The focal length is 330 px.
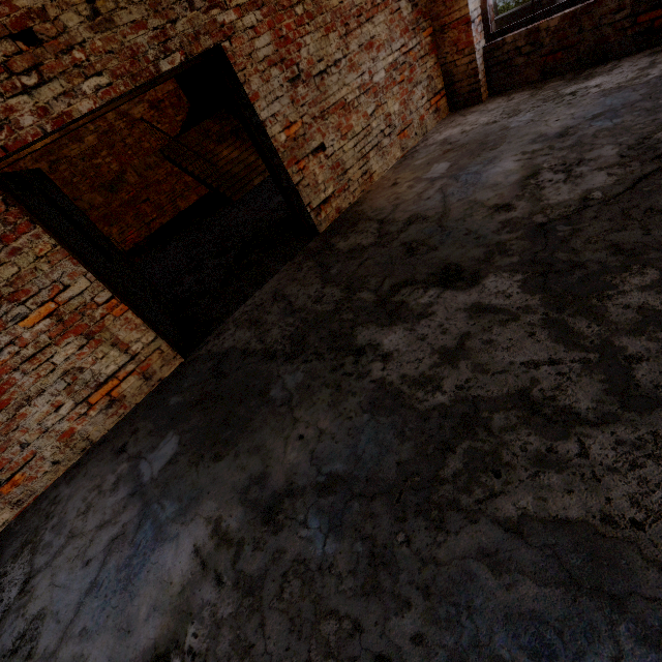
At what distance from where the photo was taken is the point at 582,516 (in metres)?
1.31

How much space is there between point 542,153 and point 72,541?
5.44m

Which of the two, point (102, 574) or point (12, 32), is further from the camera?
point (12, 32)

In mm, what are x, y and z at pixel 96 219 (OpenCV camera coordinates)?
(-7139, -3388, 10086)

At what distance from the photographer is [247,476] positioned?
2186 mm

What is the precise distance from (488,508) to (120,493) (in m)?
2.68

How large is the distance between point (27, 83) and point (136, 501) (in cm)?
326

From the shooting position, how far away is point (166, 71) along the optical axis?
308cm

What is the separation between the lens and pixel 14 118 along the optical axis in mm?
2498

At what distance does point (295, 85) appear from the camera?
388cm

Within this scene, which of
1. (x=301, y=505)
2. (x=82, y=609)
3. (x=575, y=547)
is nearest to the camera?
(x=575, y=547)

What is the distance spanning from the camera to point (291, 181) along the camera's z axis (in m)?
4.16

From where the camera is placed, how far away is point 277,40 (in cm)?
364

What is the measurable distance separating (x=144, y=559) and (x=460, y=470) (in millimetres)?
2018

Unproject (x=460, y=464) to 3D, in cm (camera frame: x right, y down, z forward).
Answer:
(65, 67, 165)

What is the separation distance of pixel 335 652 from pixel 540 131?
4957mm

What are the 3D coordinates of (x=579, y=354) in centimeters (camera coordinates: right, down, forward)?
(134, 12, 178)

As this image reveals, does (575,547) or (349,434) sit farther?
(349,434)

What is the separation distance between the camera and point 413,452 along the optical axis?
1803 millimetres

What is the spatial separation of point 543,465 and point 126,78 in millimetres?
4151

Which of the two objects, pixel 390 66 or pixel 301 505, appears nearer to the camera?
pixel 301 505

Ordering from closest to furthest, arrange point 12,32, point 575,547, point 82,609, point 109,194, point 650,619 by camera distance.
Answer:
point 650,619, point 575,547, point 82,609, point 12,32, point 109,194

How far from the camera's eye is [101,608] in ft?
6.47
